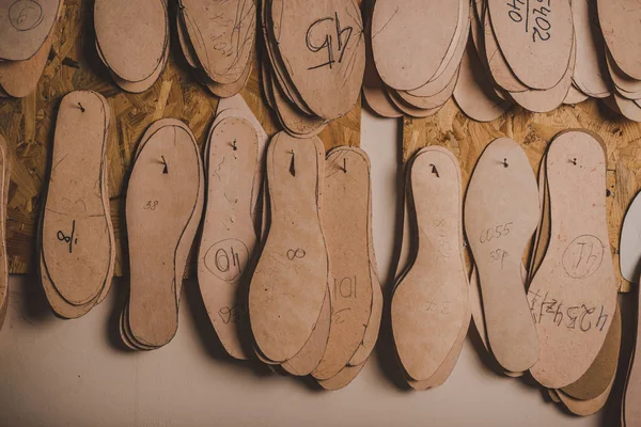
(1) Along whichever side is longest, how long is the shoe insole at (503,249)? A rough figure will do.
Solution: About 25 centimeters
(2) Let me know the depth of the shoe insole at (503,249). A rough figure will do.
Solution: About 112 centimeters
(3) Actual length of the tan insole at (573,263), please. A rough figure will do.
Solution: About 28 centimeters
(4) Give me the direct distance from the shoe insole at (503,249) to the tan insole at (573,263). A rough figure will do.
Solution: About 8 centimeters
